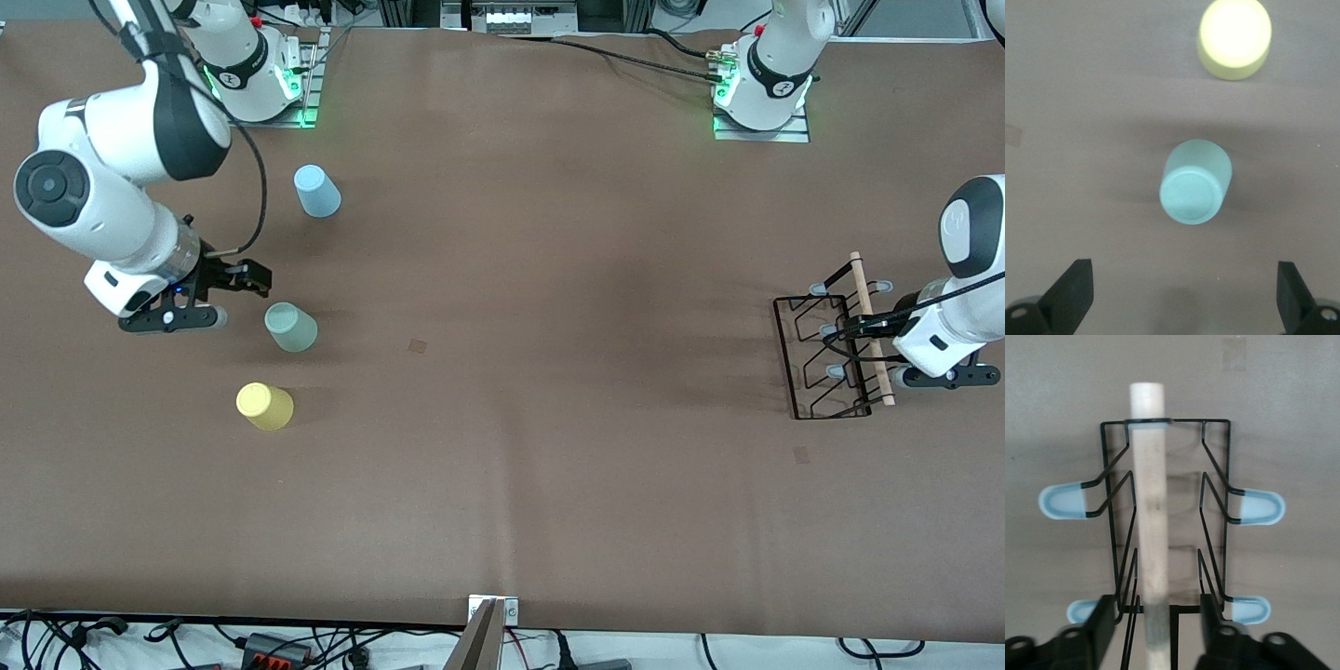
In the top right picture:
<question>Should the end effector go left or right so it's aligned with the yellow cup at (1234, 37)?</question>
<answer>Right</answer>
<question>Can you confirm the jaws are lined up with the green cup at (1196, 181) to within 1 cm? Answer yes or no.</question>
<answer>No</answer>
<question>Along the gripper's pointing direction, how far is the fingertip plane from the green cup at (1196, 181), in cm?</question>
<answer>~11.6 cm</answer>
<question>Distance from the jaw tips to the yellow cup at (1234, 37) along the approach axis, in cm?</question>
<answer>~10.1 cm</answer>
